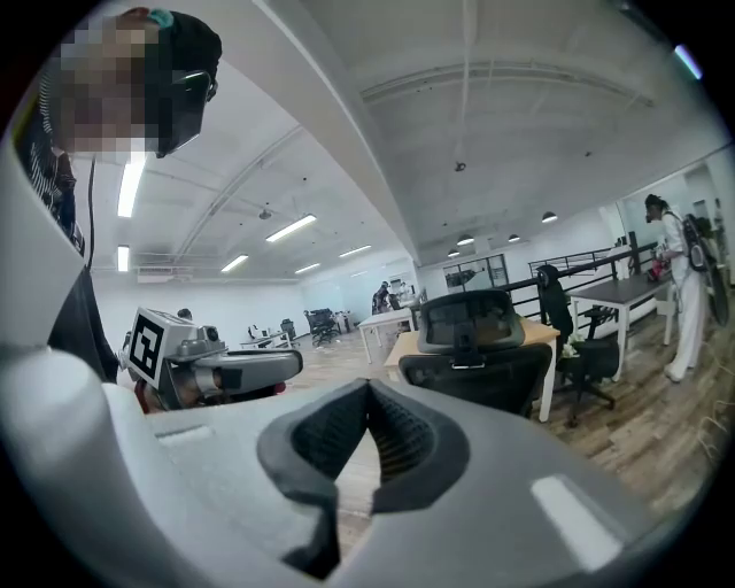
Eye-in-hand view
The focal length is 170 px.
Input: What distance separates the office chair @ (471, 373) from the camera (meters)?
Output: 0.47 m.
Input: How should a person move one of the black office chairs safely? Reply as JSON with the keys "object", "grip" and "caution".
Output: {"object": "black office chair", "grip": "hold the top of the backrest with both hands", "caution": "roll it slowly and keep clear of people and table legs"}
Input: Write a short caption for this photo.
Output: A gripper's view of a bright, open workspace
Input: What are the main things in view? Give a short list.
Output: Gripper, office chairs, tables, people, ceiling lights, railing, black-and-white marker
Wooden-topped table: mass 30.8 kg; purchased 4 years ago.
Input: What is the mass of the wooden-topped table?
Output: 30.8 kg
